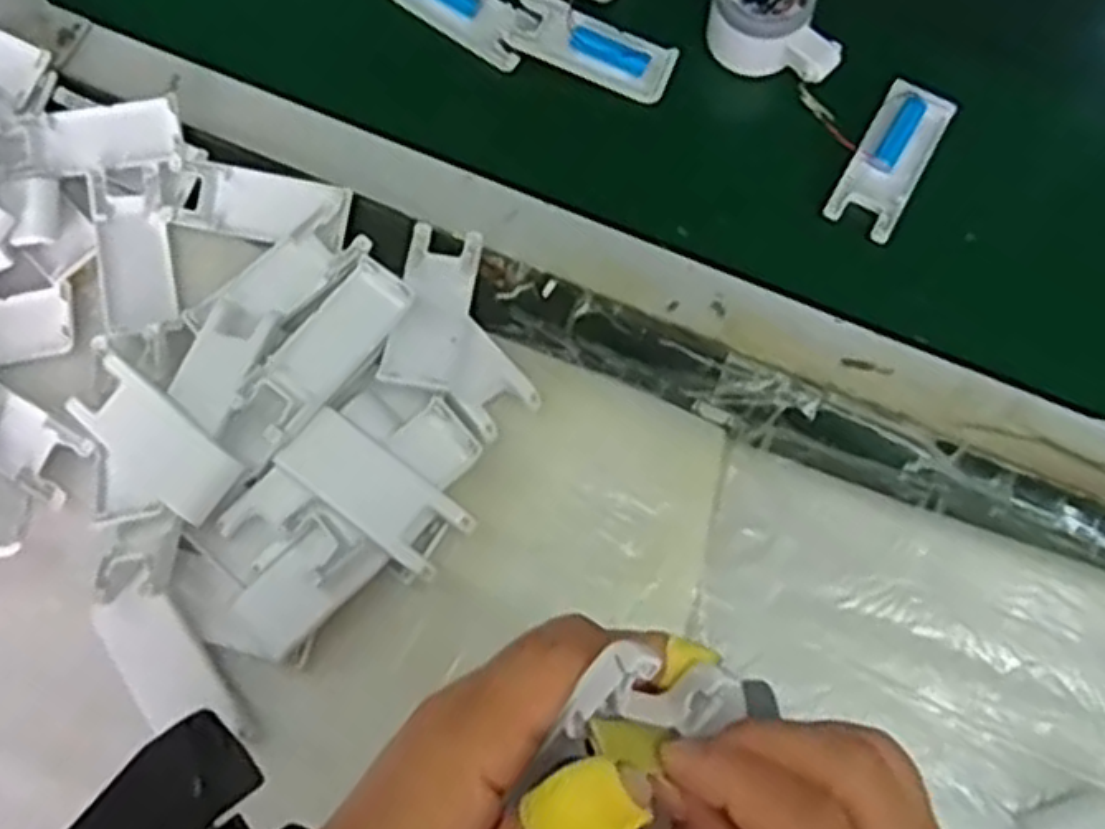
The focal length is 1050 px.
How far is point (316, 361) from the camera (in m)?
0.540
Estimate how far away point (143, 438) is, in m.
0.531
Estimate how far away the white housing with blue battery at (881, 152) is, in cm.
61.9
